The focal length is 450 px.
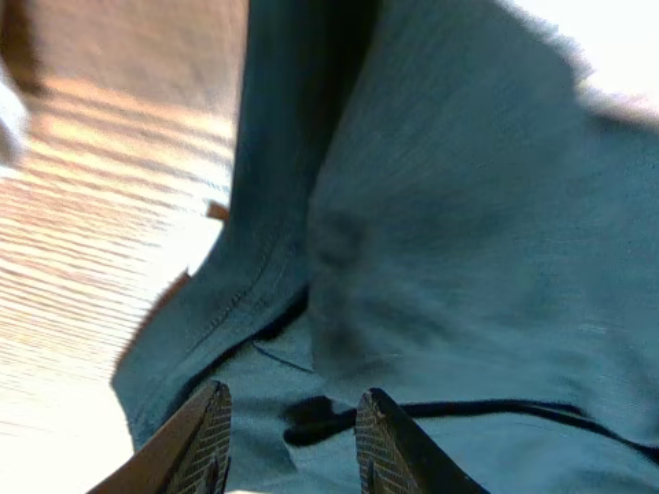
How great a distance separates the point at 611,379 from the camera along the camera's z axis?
172mm

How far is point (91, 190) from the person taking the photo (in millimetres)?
141

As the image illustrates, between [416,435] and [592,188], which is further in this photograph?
[592,188]

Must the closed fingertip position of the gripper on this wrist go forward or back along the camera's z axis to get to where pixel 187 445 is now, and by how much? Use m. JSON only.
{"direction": "back", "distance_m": 0.030}

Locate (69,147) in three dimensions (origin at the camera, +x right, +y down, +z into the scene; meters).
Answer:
(-0.081, -0.031, 0.133)

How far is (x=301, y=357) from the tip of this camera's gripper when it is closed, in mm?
78

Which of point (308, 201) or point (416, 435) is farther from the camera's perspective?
point (308, 201)

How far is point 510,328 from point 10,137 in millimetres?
166

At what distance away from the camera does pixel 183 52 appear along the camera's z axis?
11.9 centimetres

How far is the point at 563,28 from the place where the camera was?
0.118 meters

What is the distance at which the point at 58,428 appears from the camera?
20.8 centimetres

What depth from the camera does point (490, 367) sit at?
0.175 meters

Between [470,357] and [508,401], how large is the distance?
31mm

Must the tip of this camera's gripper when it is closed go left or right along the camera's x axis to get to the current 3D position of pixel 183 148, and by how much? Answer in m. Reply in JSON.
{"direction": "left", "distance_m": 0.037}

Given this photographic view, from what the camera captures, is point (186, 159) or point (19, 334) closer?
point (186, 159)

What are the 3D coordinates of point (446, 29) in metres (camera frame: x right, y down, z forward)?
(0.030, -0.056, 0.116)

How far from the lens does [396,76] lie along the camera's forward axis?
122mm

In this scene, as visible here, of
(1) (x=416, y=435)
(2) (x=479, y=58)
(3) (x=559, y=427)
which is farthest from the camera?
(3) (x=559, y=427)

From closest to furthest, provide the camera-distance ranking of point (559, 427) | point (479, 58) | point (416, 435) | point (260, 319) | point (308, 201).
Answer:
point (416, 435)
point (479, 58)
point (308, 201)
point (260, 319)
point (559, 427)

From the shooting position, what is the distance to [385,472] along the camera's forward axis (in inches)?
2.93

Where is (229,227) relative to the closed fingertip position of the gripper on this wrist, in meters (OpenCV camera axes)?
(-0.025, -0.041, 0.053)

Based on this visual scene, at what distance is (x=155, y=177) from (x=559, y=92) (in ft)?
0.394

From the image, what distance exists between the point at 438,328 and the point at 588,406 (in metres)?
0.075

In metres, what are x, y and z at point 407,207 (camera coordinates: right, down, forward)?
(0.024, -0.012, 0.142)

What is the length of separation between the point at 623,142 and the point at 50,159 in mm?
172

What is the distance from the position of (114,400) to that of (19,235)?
0.088 m

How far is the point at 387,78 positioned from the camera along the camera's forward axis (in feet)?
0.401
